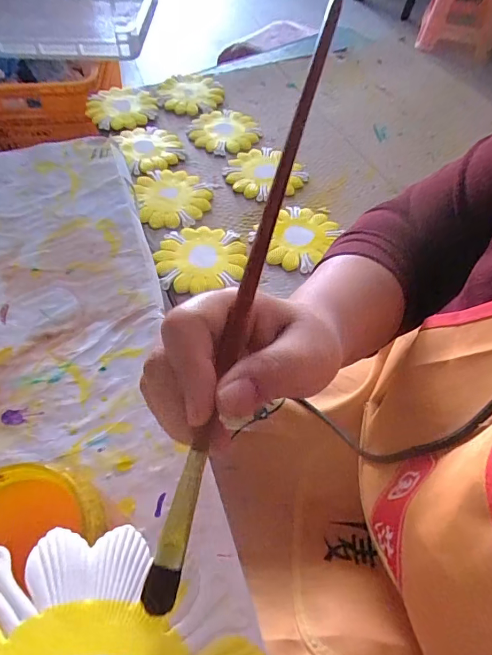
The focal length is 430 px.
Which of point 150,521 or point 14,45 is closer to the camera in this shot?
point 150,521

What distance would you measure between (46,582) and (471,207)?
32.7 cm

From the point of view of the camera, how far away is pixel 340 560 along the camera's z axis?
0.400 meters

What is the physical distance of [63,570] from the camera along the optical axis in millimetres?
167

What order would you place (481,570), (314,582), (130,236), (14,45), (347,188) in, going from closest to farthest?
1. (481,570)
2. (314,582)
3. (130,236)
4. (347,188)
5. (14,45)

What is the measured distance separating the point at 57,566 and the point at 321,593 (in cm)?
27.9

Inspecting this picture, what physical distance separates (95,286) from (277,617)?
327 millimetres

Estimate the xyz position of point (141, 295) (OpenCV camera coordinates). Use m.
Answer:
(-0.096, -0.030, 0.394)

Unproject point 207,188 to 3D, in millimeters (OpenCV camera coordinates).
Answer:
(-60, -219, 668)

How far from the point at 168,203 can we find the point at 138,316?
1.039 ft

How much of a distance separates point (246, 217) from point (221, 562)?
47.8 cm

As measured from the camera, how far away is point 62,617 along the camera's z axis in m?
0.156

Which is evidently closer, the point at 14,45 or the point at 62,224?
the point at 62,224

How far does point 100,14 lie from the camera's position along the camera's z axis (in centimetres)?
105.2

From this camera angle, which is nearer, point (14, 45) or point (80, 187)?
point (80, 187)

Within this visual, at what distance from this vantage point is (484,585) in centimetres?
16.7

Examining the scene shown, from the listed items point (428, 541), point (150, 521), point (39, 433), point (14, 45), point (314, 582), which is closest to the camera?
point (428, 541)

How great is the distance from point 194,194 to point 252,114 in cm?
25.1

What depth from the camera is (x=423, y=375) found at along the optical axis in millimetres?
267

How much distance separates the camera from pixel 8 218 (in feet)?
1.451

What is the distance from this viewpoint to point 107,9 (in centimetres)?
108.6

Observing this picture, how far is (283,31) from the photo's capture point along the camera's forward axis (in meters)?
1.015

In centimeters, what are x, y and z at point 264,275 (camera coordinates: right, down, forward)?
(2.5, -7.1, 57.5)
